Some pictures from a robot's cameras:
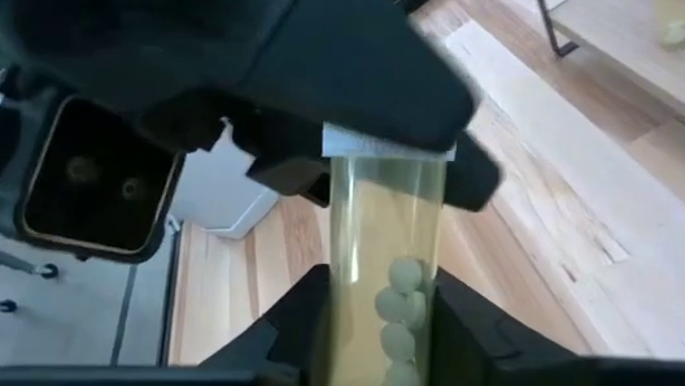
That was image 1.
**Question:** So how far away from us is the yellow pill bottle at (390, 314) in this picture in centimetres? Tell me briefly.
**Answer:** Around 8 cm.

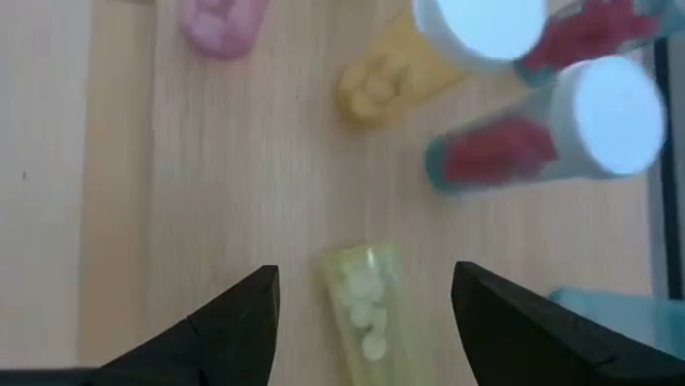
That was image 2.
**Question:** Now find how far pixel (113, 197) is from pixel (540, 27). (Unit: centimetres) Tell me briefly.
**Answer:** ~14 cm

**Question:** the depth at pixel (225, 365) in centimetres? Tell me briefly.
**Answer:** Roughly 7 cm.

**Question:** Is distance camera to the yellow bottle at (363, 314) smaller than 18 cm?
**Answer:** Yes

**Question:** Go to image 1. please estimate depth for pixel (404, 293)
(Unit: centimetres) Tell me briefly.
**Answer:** Looks like 8 cm.

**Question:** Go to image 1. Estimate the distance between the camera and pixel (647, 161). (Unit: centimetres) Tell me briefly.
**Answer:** It's 30 cm away.

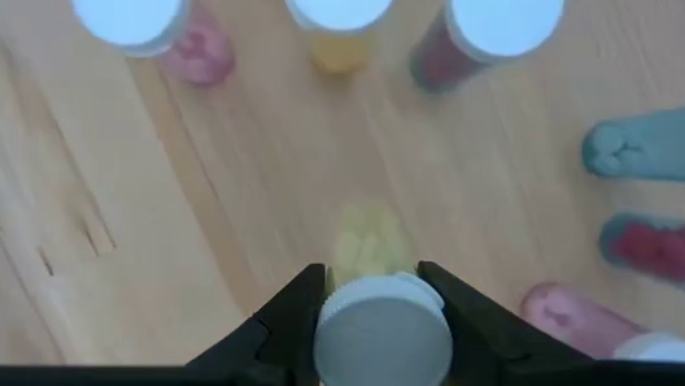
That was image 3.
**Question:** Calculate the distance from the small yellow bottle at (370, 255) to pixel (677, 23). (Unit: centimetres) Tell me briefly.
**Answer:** About 14 cm apart.

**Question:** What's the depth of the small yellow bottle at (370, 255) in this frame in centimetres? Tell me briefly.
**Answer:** That's 16 cm.

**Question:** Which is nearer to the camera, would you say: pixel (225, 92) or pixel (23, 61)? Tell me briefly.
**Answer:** Pixel (225, 92) is closer to the camera.

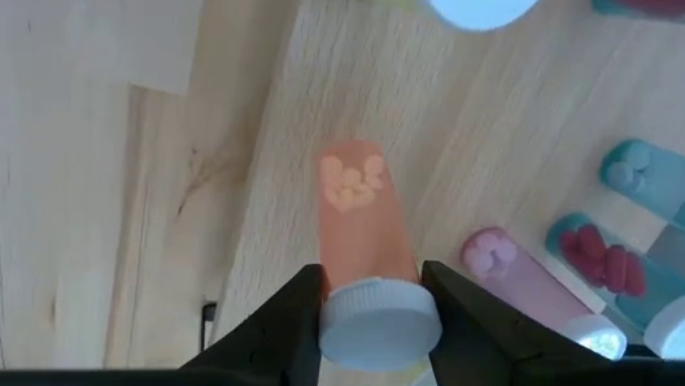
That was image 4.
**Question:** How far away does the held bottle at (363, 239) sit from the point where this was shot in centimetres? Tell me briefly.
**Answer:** Maybe 10 cm.

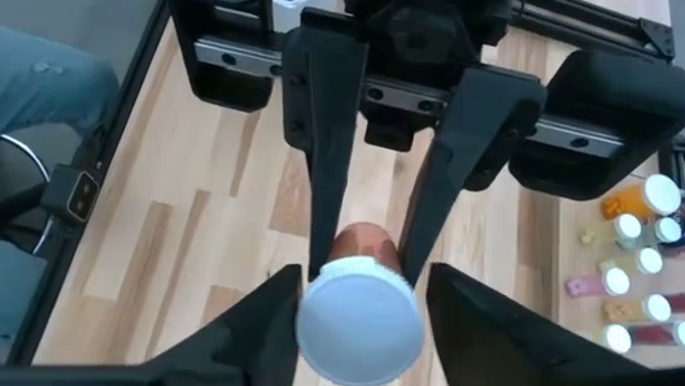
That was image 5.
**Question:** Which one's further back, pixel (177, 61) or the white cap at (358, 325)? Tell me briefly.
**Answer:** Pixel (177, 61) is the more distant one.

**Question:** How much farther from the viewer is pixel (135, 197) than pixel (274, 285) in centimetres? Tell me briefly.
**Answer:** Approximately 36 cm.

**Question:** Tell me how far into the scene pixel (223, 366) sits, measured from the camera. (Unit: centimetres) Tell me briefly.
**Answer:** Roughly 6 cm.

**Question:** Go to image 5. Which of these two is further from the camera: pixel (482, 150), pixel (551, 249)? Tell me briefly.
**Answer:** Pixel (551, 249) is farther.

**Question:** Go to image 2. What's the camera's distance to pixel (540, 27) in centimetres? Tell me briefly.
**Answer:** Roughly 9 cm from the viewpoint.

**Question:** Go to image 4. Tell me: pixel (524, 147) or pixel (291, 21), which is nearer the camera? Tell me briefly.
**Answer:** Looks like pixel (291, 21).

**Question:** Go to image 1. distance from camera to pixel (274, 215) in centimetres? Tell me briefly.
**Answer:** 52 cm or so.

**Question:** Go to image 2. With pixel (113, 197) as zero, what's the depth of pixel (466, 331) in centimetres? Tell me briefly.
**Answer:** Estimated -6 cm.

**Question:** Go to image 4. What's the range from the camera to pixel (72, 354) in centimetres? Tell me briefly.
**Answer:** Approximately 21 cm.

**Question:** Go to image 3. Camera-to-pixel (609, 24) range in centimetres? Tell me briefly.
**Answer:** I'd say 16 cm.

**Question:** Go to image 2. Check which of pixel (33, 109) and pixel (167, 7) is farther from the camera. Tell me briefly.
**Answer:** Farther: pixel (33, 109)

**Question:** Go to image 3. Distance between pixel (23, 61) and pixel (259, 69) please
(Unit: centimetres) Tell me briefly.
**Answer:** Roughly 13 cm in a straight line.

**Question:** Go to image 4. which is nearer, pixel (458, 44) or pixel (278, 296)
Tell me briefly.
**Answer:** That's pixel (278, 296).

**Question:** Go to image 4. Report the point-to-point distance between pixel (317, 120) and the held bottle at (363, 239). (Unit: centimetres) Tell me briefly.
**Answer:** Roughly 5 cm.

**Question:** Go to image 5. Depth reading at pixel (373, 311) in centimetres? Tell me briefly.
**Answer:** Depth: 9 cm.

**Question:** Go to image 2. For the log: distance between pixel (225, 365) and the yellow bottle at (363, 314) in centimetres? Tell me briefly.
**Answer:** They're about 7 cm apart.

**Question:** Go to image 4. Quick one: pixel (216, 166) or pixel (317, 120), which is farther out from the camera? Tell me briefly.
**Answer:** Farther: pixel (216, 166)

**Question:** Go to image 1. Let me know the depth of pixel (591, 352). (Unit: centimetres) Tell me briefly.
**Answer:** I'd say 25 cm.

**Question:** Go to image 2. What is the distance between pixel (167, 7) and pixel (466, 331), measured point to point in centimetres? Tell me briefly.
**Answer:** Around 12 cm.

